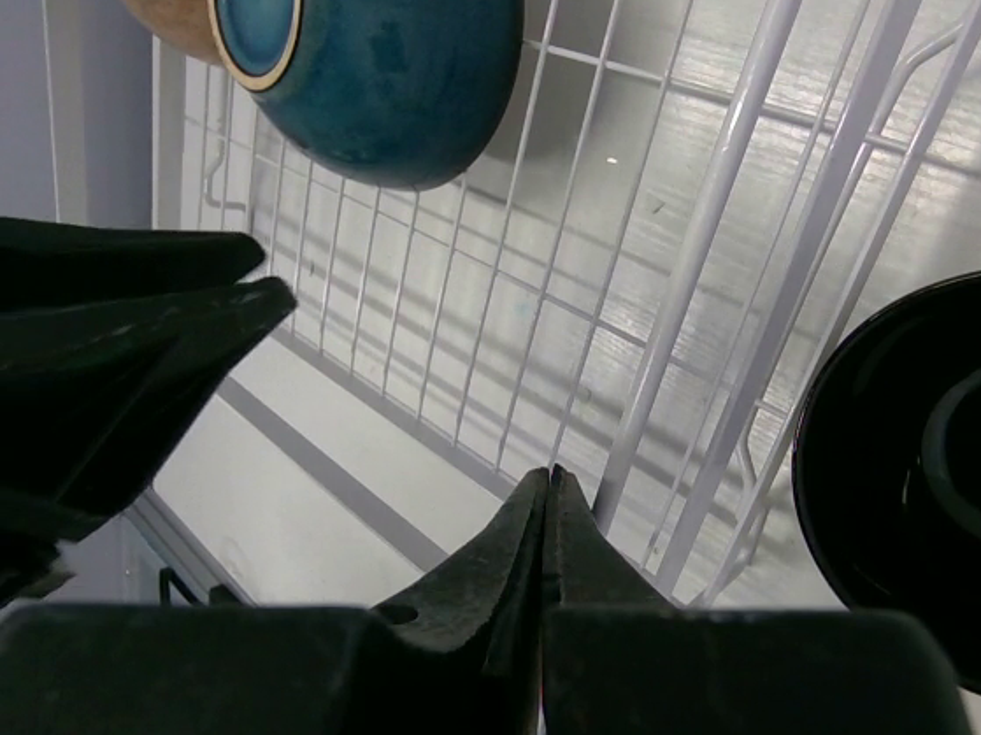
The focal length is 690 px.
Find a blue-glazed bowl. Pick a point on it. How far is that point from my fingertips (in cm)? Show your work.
Where the fingertips would meet: pixel (551, 487), depth ≈ 14.9 cm
Blue-glazed bowl: pixel (388, 79), depth ≈ 23.1 cm
Forward = object depth - fingertip depth = 23.1 - 14.9 = 8.2 cm
Right of the fingertips ≈ -5.8 cm
Down from the fingertips ≈ -12.7 cm
Straight-line distance = √(forward² + right² + down²) = √(8.2² + (-5.8)² + (-12.7)²) = 16.2 cm
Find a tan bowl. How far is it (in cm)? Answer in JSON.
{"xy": [169, 9], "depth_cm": 29.5}
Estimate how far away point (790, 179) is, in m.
0.25
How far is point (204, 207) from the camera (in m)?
0.50
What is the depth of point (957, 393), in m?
0.21
